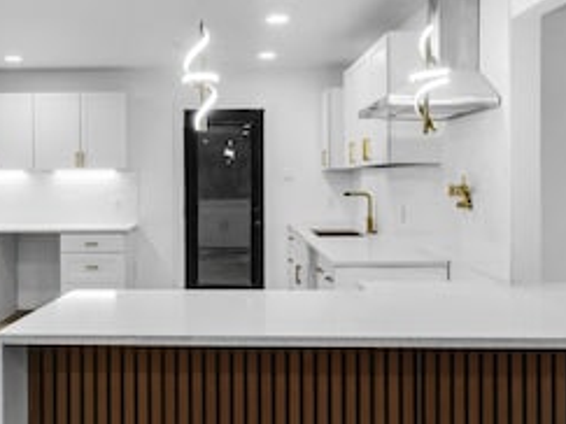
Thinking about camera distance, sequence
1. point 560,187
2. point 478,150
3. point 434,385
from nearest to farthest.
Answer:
point 434,385
point 478,150
point 560,187

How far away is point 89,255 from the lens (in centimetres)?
648

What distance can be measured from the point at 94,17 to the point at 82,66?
6.99ft

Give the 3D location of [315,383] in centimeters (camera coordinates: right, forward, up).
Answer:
(9, 232, -53)

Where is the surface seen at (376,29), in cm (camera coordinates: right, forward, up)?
(64, 523, 131)

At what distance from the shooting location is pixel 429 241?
16.2 feet

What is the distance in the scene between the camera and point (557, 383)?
7.67 ft

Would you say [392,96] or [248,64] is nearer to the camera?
[392,96]

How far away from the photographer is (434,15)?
3670 mm

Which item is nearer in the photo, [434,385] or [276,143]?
[434,385]

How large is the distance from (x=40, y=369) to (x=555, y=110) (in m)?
3.88

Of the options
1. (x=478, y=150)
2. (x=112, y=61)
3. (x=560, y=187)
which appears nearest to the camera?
(x=478, y=150)

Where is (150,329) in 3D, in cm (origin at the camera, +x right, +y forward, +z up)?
(-39, 212, -34)

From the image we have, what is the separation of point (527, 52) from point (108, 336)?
7.76 ft

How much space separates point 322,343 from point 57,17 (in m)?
3.39

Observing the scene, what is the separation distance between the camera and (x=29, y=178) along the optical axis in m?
6.93

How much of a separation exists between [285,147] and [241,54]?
1245 mm

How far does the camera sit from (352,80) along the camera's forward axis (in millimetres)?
5386

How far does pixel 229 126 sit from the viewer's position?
278 inches

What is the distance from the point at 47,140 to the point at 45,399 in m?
4.71

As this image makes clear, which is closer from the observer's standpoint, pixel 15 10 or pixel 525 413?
pixel 525 413

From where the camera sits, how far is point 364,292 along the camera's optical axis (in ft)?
9.34

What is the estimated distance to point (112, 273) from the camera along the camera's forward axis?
6.49 m
